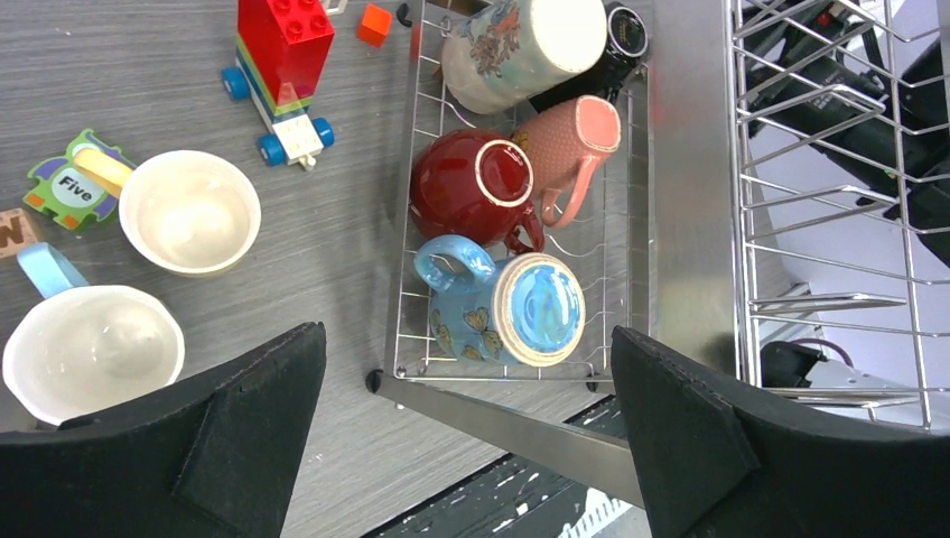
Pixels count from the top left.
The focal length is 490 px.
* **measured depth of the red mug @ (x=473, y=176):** 381 mm
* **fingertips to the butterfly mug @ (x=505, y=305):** 193 mm
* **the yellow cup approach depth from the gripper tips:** 207 mm
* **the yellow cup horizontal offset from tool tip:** Left by 225 mm
